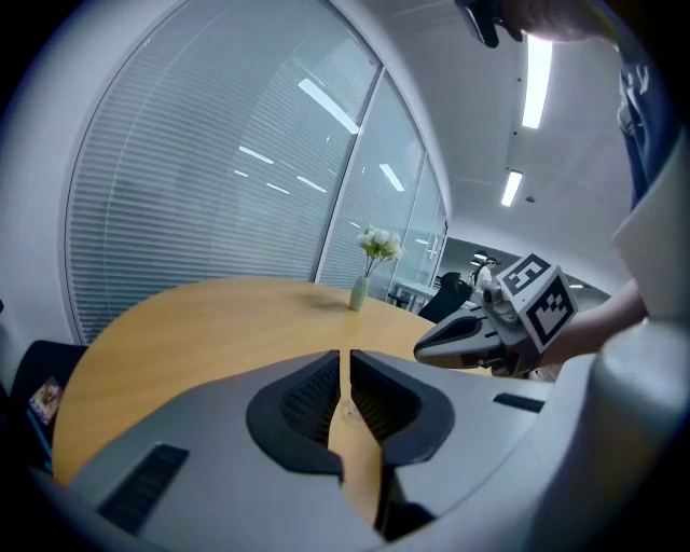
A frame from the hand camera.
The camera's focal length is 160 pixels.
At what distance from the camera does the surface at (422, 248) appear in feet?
7.7
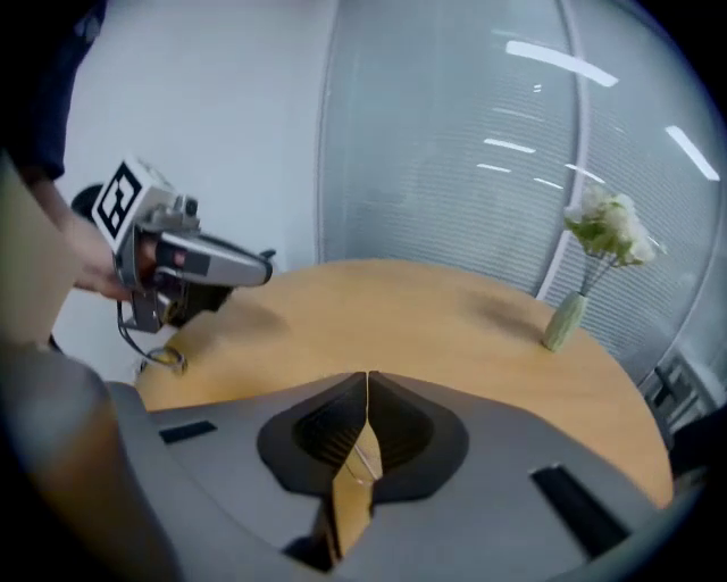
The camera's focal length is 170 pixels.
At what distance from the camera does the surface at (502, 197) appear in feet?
1.5
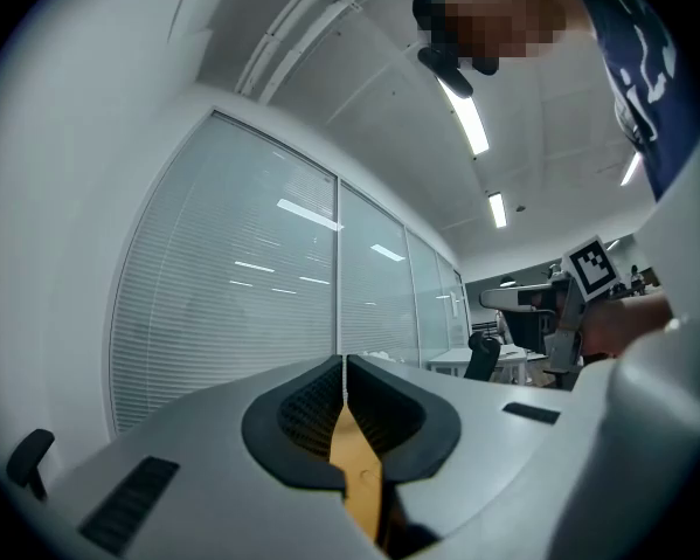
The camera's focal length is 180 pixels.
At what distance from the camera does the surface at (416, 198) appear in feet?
9.1
